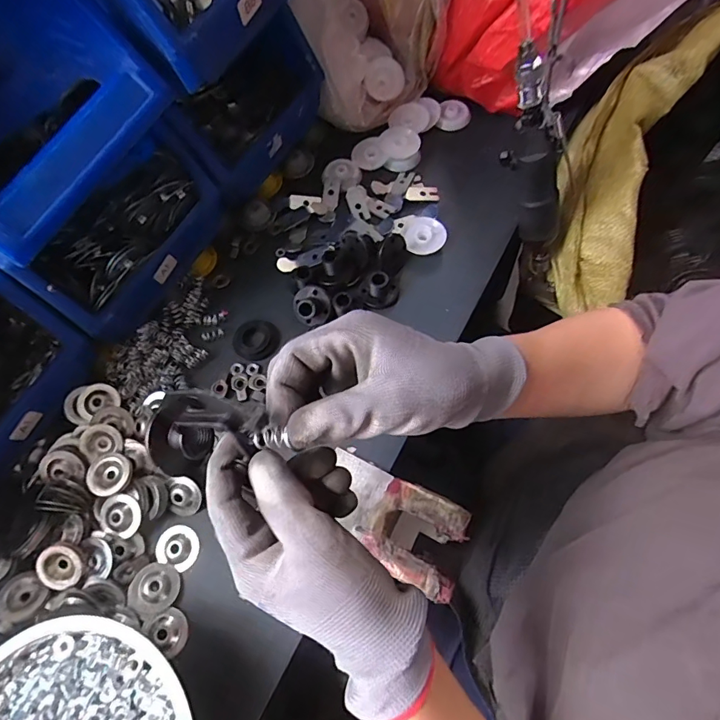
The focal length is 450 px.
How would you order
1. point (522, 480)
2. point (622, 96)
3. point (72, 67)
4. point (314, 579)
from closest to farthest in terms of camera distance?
point (314, 579)
point (72, 67)
point (522, 480)
point (622, 96)

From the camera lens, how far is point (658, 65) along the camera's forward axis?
550 mm

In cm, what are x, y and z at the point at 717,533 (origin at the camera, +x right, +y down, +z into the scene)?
(18.0, 8.9, 24.1)

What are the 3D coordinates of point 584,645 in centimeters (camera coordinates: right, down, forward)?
(12.9, 16.6, 26.8)

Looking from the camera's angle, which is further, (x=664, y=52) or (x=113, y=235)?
(x=664, y=52)

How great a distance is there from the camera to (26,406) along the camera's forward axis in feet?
1.29

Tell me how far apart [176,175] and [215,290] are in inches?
4.84

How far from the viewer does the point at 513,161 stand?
456 millimetres

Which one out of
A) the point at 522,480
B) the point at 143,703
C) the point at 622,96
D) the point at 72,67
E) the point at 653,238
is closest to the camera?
the point at 143,703

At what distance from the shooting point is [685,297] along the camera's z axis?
0.34 metres

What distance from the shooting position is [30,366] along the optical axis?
0.41m

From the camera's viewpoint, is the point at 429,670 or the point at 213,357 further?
the point at 213,357

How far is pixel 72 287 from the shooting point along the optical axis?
416 mm

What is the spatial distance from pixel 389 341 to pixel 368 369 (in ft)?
0.06

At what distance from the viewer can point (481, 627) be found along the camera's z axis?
44.9 centimetres

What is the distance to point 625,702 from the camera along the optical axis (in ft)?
0.77

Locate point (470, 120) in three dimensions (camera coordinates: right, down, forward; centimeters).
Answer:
(13.6, -30.2, 58.4)

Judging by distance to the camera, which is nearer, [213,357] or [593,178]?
[213,357]

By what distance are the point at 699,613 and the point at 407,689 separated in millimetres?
144

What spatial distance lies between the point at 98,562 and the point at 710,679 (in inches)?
16.35

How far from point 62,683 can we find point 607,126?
0.76 m

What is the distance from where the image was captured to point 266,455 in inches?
8.78

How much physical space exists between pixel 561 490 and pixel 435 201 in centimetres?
35.1
